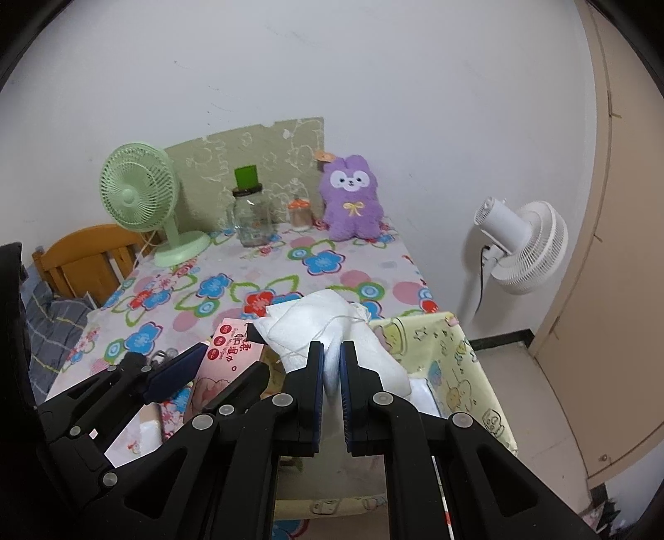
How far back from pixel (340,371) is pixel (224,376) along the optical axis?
Approximately 35 millimetres
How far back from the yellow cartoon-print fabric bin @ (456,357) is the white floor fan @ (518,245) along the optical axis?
Approximately 344 millimetres
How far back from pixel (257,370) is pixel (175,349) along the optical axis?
Approximately 202 millimetres
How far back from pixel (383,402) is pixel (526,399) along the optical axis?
Approximately 771 millimetres
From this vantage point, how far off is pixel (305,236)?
Approximately 607 millimetres
